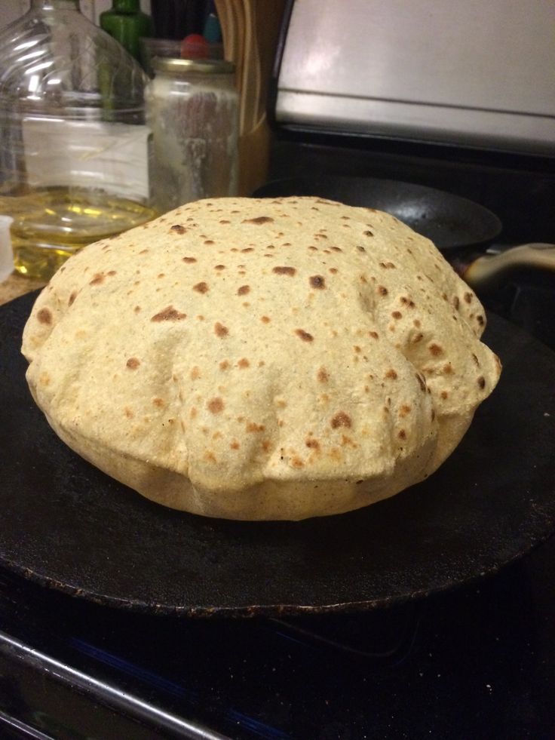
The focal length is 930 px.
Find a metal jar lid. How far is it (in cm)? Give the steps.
Position in the image: (192, 66)
Edge pixels: (152, 64), (234, 68)
Apparent size = √((234 − 152)² + (68 − 64)²) = 82 px
Real size ≈ 7.5 cm
Depth = focal length × real size ÷ apparent size = 930 × 7.5 ÷ 82 = 85.1 cm
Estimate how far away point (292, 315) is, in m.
0.55
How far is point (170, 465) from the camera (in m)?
0.54
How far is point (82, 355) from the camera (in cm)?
56.4
